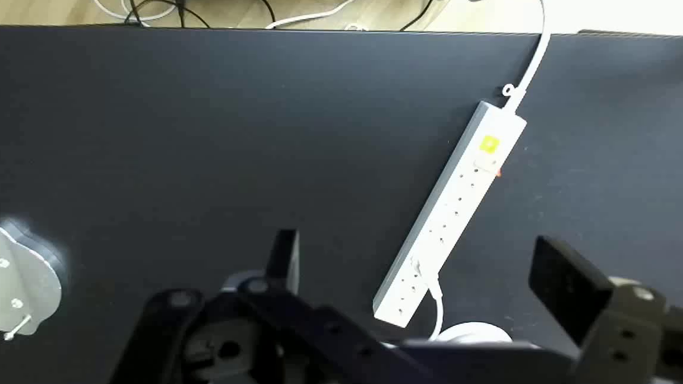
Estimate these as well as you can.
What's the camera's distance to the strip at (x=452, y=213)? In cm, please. 56.7 centimeters, roughly.
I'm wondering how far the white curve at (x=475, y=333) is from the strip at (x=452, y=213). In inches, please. Just about 8.4 inches.
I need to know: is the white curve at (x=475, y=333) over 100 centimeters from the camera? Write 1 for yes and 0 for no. 0
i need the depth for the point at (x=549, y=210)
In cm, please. 59.1 centimeters, roughly.
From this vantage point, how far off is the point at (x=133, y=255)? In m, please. Depth: 0.626 meters.
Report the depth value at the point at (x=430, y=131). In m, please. Somewhere near 0.550 meters.
